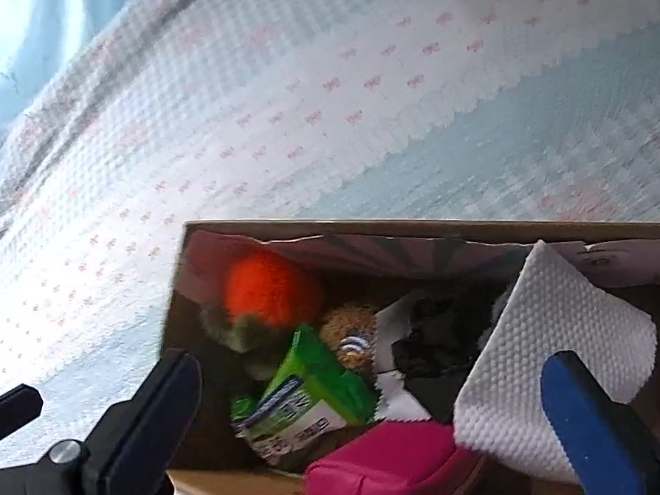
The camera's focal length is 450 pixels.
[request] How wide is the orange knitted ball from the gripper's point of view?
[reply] 44 millimeters
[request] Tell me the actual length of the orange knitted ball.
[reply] 64 millimeters
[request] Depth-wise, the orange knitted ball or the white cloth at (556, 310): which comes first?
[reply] the white cloth
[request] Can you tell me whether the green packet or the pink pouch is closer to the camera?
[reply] the pink pouch
